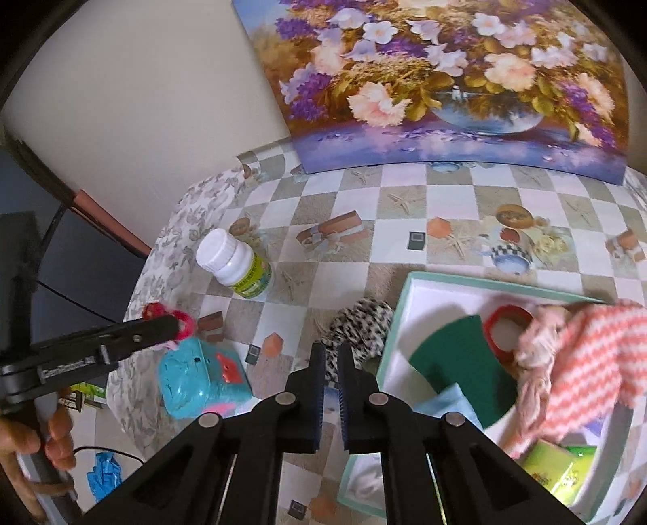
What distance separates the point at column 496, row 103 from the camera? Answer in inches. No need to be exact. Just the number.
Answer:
8
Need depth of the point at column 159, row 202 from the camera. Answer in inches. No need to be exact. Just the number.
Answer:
32
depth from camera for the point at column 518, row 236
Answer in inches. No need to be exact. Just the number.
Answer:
9
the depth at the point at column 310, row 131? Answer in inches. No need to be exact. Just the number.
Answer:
13
